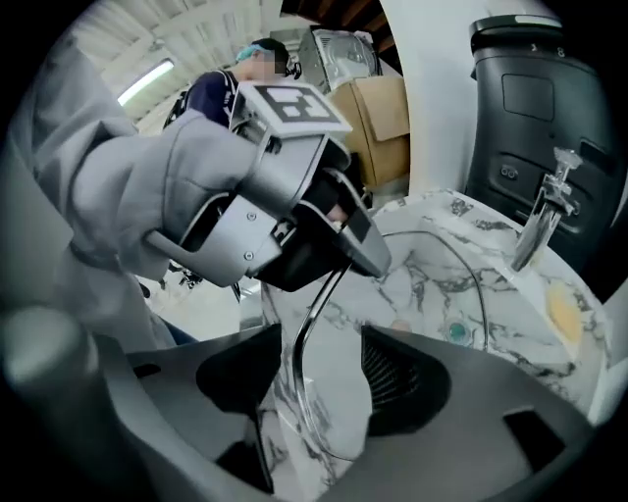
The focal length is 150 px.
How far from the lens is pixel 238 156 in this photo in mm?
79

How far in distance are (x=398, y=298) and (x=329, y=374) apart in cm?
20.4

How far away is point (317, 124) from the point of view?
0.09 meters

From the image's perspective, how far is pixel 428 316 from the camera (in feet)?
0.79

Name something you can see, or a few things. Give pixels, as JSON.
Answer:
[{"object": "black appliance", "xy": [549, 109]}, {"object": "chrome faucet", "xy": [540, 221]}]

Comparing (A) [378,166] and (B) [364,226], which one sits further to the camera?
(A) [378,166]

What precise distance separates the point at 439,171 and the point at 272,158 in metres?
0.80

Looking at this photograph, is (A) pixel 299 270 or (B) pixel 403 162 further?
(B) pixel 403 162

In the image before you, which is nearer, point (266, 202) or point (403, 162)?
point (266, 202)

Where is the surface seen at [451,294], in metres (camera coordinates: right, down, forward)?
(0.282, 0.086, 0.244)

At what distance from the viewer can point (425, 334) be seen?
219 mm

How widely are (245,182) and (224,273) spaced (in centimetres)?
6.0

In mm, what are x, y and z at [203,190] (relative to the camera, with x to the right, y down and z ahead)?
(-76, -42, 79)

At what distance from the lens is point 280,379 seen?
0.10 m

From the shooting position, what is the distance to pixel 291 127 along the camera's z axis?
82 mm

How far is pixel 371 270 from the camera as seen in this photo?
135 mm

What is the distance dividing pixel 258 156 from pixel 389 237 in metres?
0.27

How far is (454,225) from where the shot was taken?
22.9 cm
